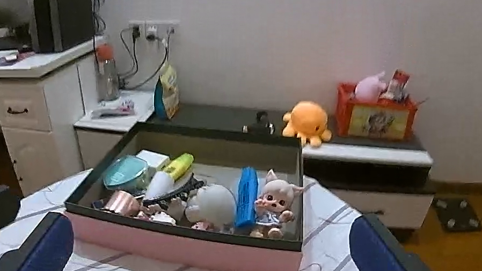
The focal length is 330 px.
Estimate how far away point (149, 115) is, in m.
1.366
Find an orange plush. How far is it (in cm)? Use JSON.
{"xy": [306, 121], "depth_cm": 119.5}
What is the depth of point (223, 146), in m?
0.534
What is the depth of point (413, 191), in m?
1.104
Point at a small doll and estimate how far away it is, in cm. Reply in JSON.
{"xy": [274, 211], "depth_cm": 36.2}
